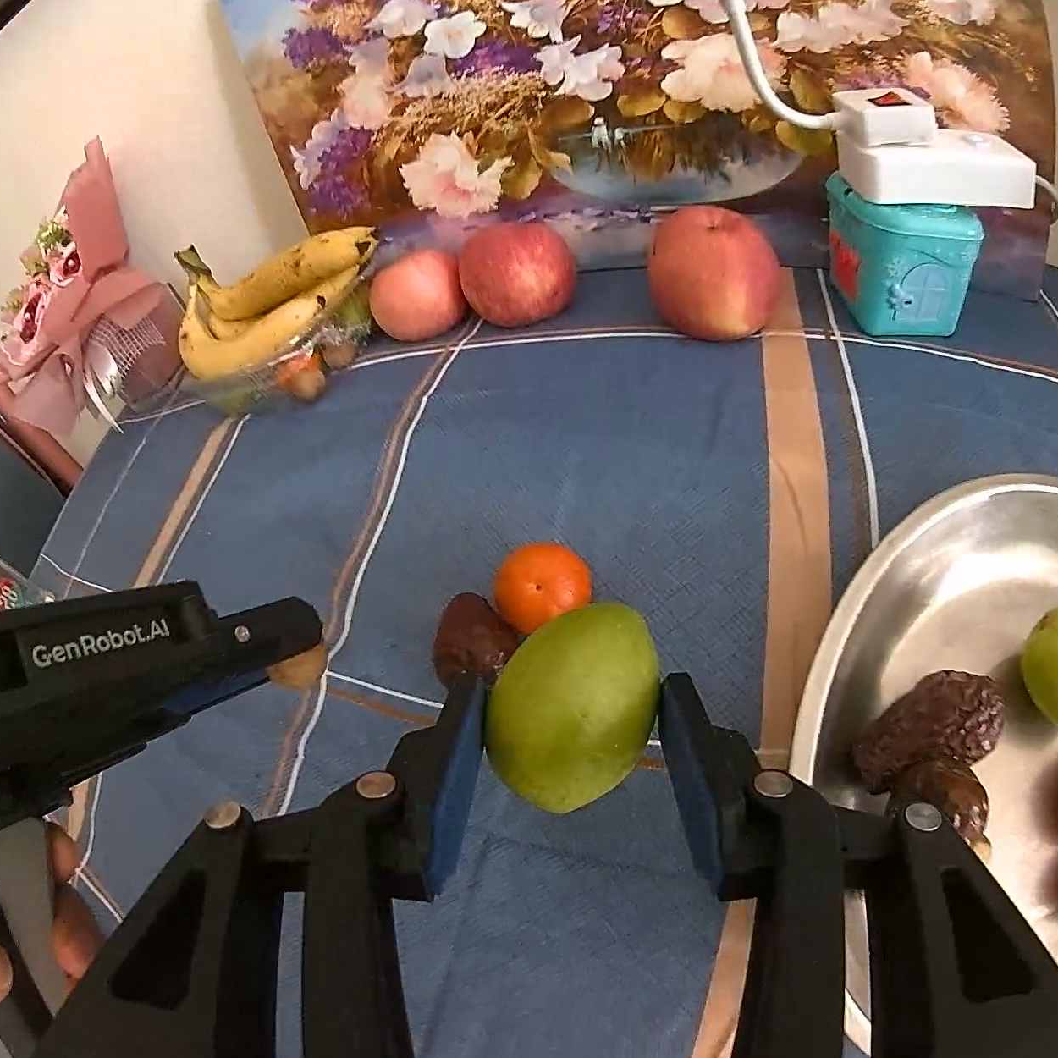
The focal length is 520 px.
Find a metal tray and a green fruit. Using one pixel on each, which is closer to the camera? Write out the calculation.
Metal tray: pixel (972, 570), depth ≈ 16.1 cm
Green fruit: pixel (576, 696), depth ≈ 10.6 cm
Compare the depths: 10.6 < 16.1
Closer: green fruit
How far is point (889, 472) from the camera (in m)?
0.192
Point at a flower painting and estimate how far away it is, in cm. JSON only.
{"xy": [538, 126], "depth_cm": 25.6}
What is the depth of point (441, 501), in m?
0.253
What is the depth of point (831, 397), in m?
0.222
